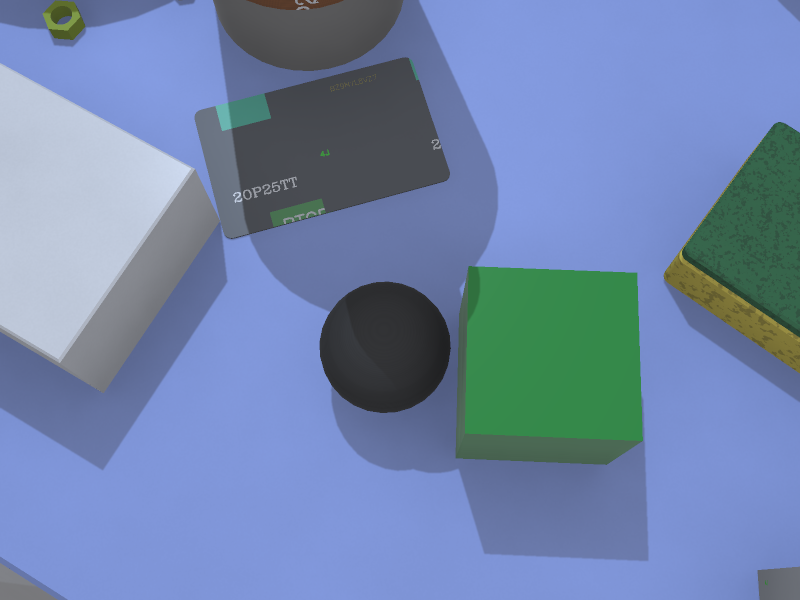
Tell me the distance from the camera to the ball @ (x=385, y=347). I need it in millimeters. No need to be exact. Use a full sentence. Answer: The camera depth at the ball @ (x=385, y=347) is 292mm.
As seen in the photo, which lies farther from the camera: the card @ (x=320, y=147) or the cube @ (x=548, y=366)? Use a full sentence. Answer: Between the card @ (x=320, y=147) and the cube @ (x=548, y=366), the one lying at greater depth is the card.
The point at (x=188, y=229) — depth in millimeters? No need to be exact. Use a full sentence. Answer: The distance between the lens and the point at (x=188, y=229) is 326mm.
